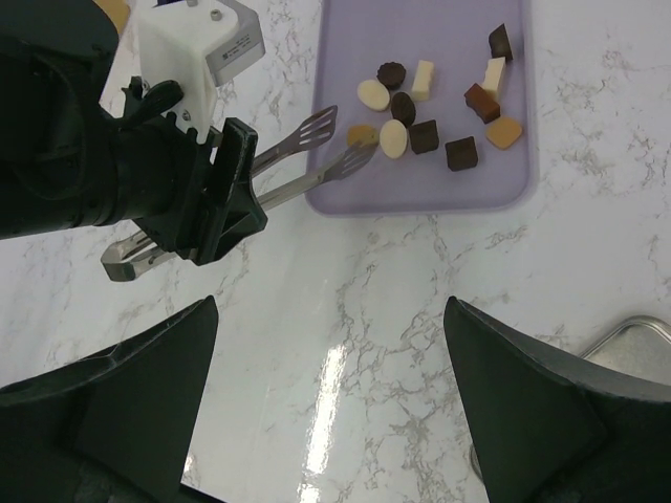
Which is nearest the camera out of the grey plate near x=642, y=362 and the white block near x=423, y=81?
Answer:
the grey plate
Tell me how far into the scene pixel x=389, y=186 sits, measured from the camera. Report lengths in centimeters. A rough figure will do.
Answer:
approximately 41 centimeters
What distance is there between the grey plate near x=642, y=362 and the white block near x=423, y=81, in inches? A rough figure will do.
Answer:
approximately 12 inches
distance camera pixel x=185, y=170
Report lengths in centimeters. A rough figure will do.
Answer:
approximately 24 centimeters
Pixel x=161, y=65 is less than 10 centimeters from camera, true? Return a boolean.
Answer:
false
